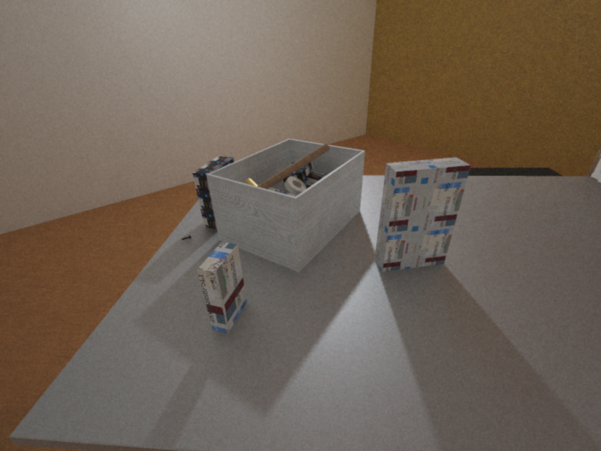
1. What depth does the camera see the spot at pixel (250, 220) at?
840 mm.
2. Distance between the spot at pixel (362, 195) and the hammer near (291, 168) please
393 mm.
3. From this vantage point, how far off is the hammer near (291, 168)?
934 mm.
4. From where this photo was taken, how far away is the spot at pixel (351, 278)?
799 mm.
5. So how far is the box near (419, 212) from the spot at pixel (250, 220)?
434 mm.
6. Work out which of the box near (419, 212) and the spot at pixel (367, 248) is closer to the camera.
The box near (419, 212).
